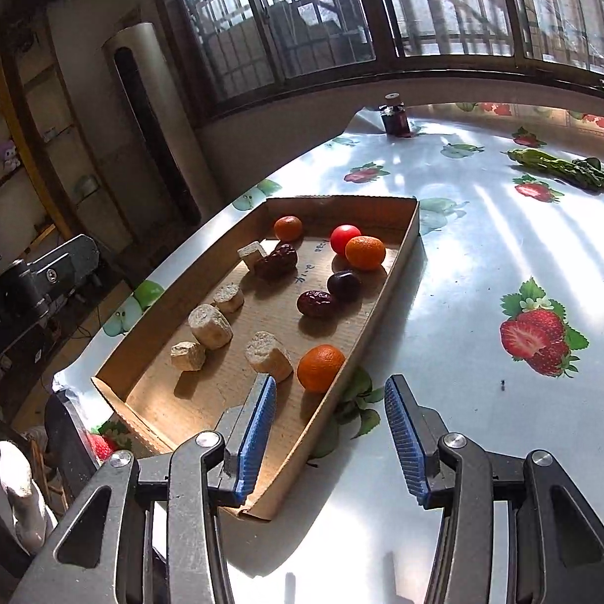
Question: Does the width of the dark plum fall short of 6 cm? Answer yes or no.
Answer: yes

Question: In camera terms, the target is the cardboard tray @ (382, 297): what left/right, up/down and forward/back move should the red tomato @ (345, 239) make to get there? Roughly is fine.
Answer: 2 cm right; 6 cm down; 7 cm back

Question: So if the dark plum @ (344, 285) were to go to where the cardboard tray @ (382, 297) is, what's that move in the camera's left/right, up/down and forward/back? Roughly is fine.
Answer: 3 cm right; 1 cm down; 3 cm back

